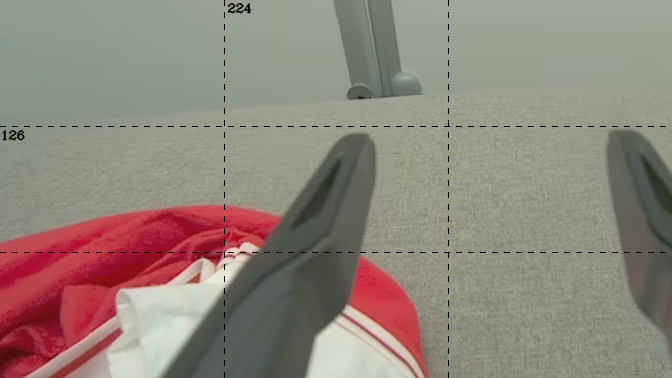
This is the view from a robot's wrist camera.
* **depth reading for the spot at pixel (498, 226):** 310 millimeters
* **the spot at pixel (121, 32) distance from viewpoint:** 802 millimeters
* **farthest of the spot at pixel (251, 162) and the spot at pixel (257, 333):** The spot at pixel (251, 162)
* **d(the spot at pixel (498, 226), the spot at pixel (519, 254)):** 24 millimeters
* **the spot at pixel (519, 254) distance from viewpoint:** 291 millimeters
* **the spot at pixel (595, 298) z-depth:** 259 millimeters
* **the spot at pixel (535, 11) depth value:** 684 millimeters
